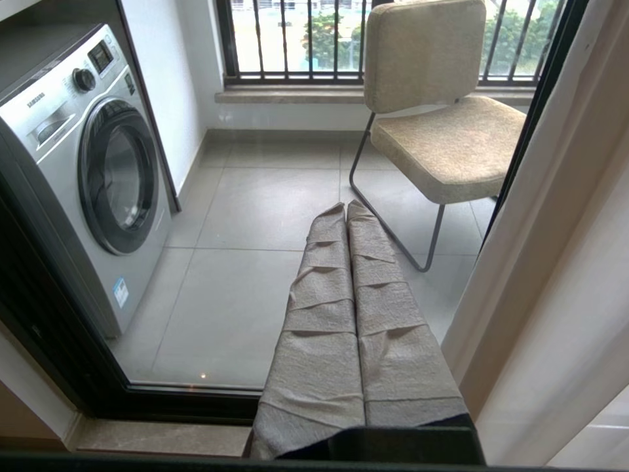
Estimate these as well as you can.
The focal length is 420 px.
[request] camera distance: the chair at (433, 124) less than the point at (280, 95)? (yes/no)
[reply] yes
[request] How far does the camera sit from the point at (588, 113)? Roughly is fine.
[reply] 337 millimeters
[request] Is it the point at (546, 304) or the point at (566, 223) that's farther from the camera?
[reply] the point at (546, 304)
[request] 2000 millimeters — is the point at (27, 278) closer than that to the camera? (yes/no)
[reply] yes
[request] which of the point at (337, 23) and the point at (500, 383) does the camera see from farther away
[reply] the point at (337, 23)
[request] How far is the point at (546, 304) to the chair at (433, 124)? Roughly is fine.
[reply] 1218 millimeters
